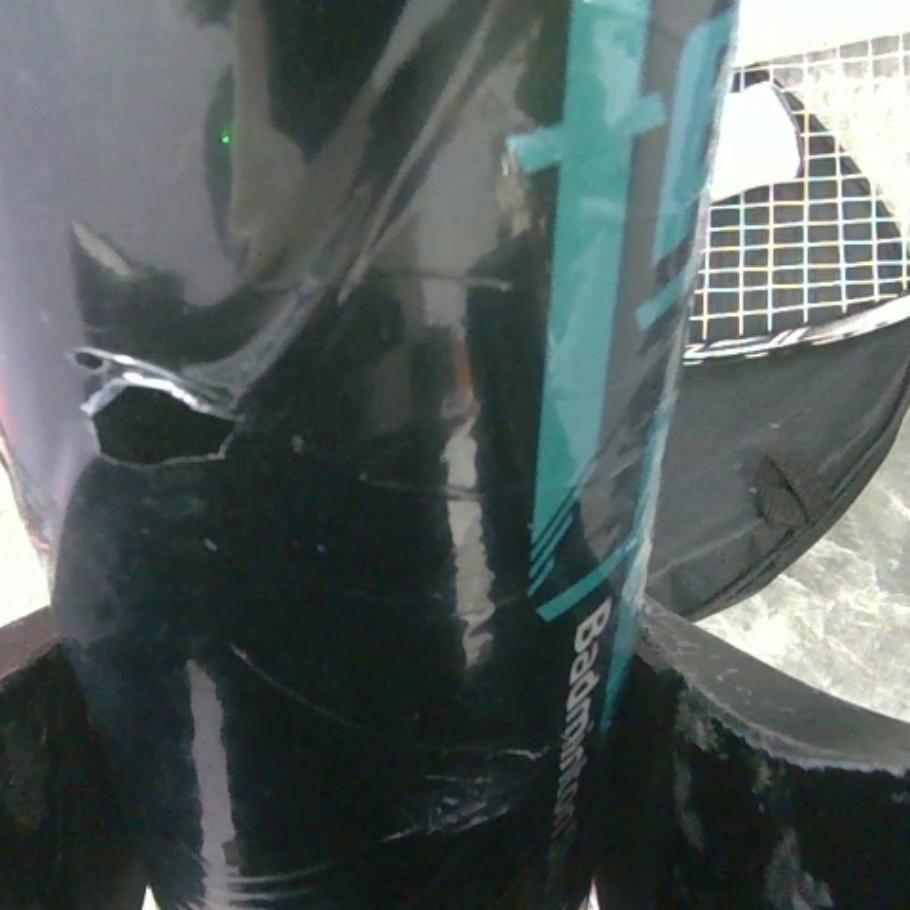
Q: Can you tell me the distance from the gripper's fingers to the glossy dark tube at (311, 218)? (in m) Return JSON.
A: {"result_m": 0.104}
